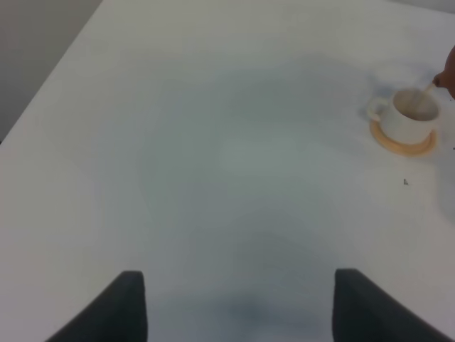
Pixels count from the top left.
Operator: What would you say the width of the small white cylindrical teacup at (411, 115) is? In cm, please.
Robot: It's about 6.1 centimeters across.
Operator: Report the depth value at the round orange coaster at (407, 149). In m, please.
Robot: That's 0.478 meters.
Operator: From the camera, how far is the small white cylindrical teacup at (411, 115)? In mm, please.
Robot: Looks like 485 millimeters.
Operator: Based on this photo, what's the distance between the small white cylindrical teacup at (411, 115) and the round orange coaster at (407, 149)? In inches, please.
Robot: It's about 1.6 inches.
